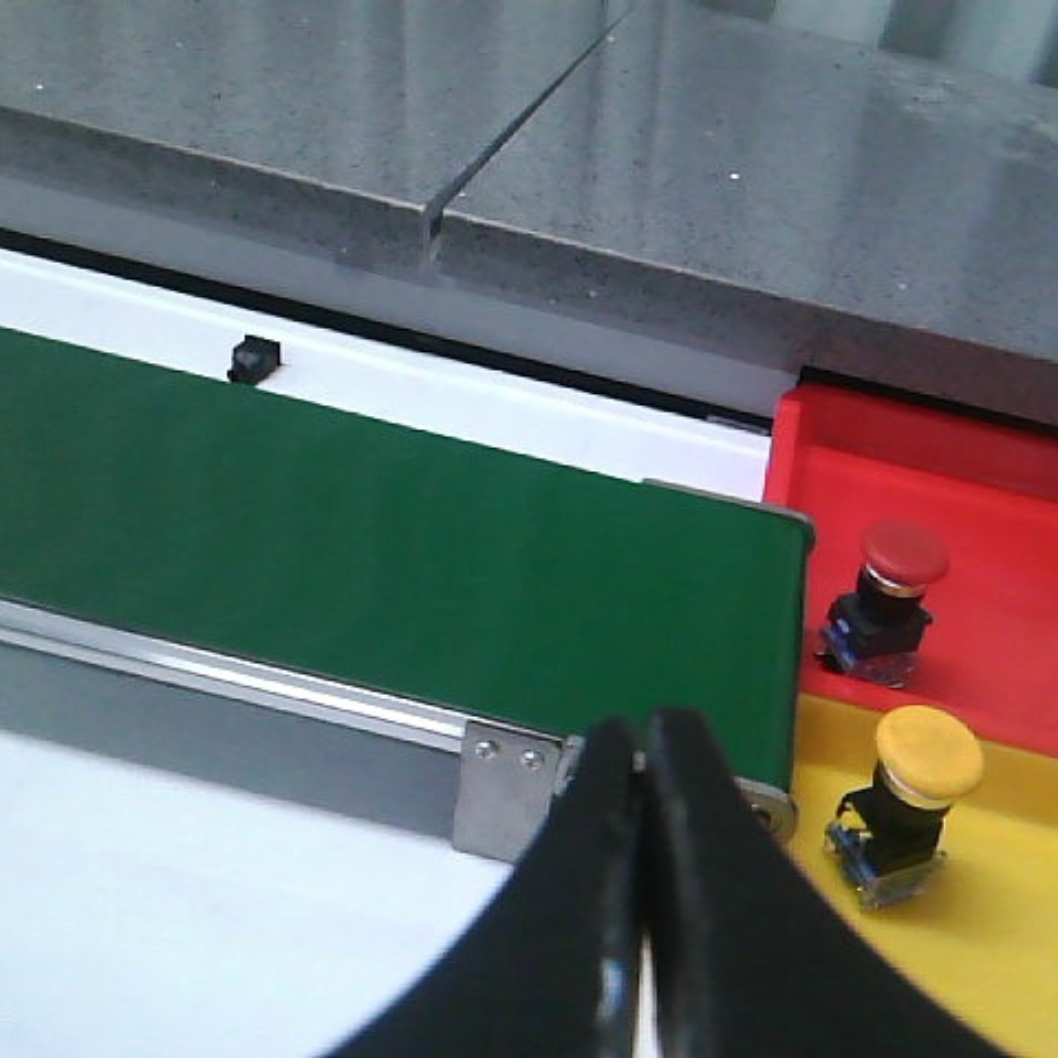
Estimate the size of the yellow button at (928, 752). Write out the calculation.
Physical span ≈ 3.6 cm
Opposite edges: (906, 707), (952, 799)
Span in the image = sqrt((952 - 906)^2 + (799 - 707)^2) = 103 px
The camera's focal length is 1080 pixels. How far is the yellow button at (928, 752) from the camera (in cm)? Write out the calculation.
Depth = focal length * physical span / span in the image = 1080 * 3.6 / 103 = 37.7 cm
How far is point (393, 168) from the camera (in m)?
0.633
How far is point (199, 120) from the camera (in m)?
0.638
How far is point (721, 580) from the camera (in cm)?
43.6
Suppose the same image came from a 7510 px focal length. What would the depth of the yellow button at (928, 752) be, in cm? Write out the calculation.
Depth = focal length * physical span / span in the image = 7510 * 3.6 / 103 = 262.5 cm
